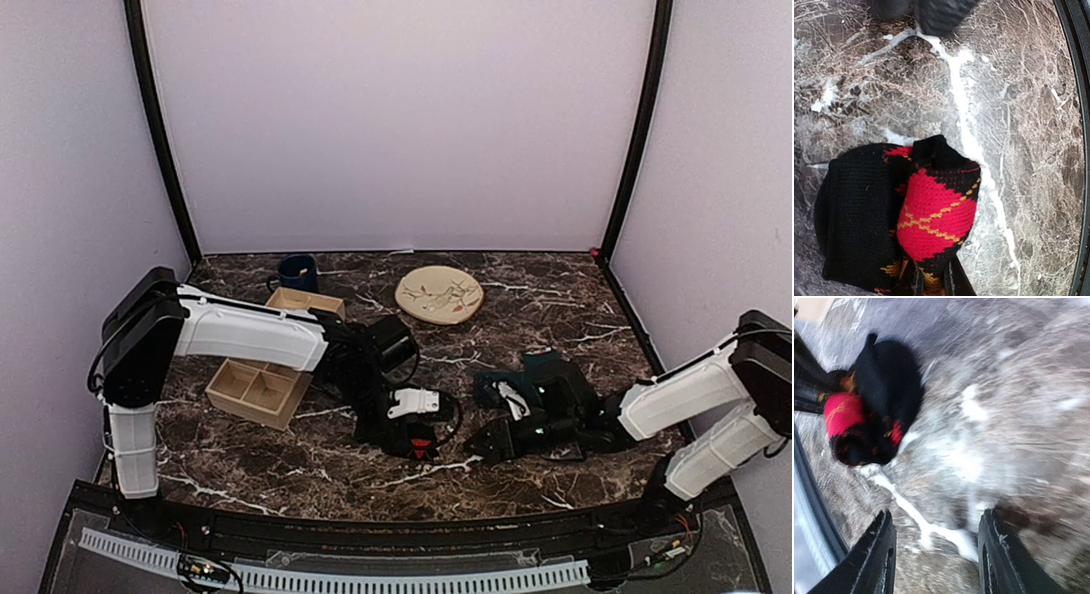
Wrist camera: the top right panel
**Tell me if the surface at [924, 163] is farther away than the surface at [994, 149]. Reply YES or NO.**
NO

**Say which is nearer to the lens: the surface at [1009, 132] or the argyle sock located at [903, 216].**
the argyle sock located at [903, 216]

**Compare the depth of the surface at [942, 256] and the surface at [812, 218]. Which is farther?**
the surface at [812, 218]

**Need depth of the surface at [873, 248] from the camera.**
8.6 centimetres

